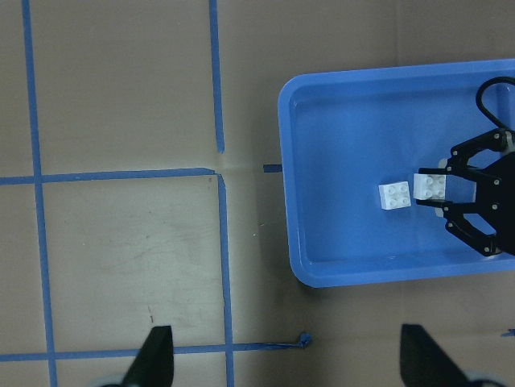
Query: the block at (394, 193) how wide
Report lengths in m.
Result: 0.036
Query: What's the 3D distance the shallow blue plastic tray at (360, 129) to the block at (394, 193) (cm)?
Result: 9.5
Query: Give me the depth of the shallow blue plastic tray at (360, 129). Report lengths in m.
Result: 0.493
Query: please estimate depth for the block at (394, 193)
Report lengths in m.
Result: 0.479
